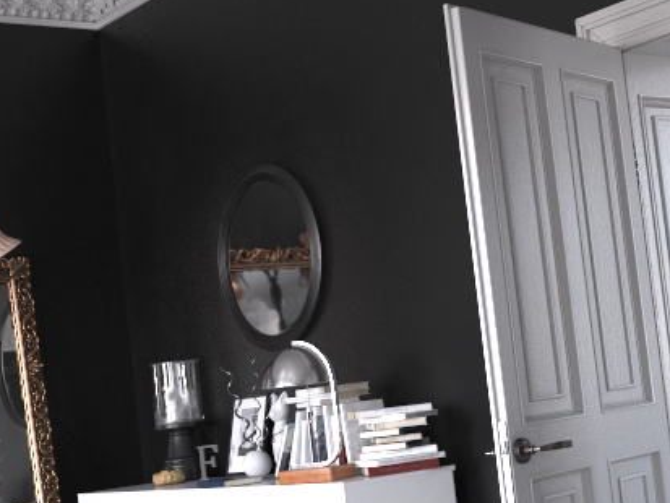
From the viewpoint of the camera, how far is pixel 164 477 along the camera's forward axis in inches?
287

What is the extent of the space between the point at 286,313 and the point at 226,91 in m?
1.25

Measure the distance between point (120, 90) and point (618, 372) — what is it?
4.39 metres

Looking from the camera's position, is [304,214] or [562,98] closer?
[562,98]

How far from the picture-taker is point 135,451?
27.5 ft

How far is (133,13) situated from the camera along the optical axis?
8.30 m

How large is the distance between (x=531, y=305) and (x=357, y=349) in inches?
86.0

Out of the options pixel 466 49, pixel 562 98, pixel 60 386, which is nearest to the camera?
pixel 466 49

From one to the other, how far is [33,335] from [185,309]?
0.86 meters

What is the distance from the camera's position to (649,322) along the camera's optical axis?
5093 mm

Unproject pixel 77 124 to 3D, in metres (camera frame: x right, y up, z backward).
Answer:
(-1.47, 0.73, -8.49)

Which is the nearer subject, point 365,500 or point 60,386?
point 365,500

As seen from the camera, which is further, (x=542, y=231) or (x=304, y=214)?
(x=304, y=214)

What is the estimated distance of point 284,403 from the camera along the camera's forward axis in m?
6.62

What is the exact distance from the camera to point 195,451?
7597mm

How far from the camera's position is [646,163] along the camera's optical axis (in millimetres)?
5275

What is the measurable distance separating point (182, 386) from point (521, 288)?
11.2 ft

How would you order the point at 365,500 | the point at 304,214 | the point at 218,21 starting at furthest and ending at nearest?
the point at 218,21
the point at 304,214
the point at 365,500

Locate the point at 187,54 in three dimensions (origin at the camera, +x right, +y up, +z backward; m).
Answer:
(-0.78, 1.05, -7.82)

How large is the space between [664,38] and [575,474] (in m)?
1.64

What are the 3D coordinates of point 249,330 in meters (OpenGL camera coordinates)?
(-0.43, -0.40, -7.32)

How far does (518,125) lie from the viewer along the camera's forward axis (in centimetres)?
464

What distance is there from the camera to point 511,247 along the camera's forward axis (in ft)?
14.8
